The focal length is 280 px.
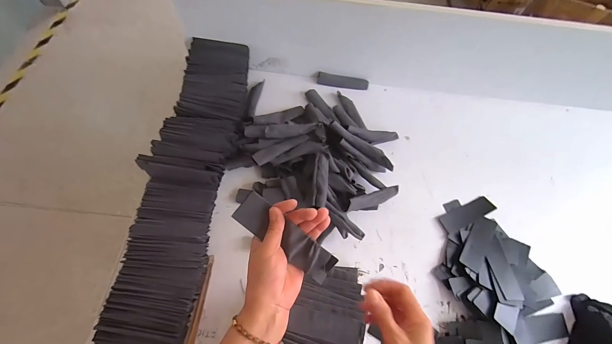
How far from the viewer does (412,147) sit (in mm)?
782

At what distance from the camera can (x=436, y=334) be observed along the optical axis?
0.583 m

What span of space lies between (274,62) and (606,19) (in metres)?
1.792

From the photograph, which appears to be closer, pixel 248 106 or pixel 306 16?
pixel 248 106

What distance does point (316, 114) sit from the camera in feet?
2.503

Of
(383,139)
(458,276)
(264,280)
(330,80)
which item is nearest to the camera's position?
(264,280)

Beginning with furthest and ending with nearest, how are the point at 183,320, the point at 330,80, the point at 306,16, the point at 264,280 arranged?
the point at 306,16, the point at 330,80, the point at 183,320, the point at 264,280

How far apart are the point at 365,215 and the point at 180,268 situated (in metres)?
0.427

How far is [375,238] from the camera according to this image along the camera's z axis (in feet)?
2.185

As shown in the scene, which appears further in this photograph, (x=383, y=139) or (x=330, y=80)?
(x=330, y=80)

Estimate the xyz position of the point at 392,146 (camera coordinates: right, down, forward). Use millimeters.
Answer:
(242, -72, 783)

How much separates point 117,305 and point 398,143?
2.462 feet

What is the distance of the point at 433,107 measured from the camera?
79.9 cm

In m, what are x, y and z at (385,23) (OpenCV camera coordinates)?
(0.268, -0.497, 0.934)

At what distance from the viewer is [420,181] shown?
752mm

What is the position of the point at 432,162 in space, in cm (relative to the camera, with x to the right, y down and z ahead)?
(35.0, -2.6, 76.9)

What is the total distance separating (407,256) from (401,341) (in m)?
0.352

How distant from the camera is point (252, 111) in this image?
2.541 ft

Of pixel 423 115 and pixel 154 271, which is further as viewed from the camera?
pixel 423 115

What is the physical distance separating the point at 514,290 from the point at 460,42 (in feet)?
2.278

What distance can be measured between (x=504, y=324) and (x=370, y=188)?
37.5 cm

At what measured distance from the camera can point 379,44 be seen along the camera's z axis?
97.4 cm

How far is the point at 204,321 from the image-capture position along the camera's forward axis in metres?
0.564
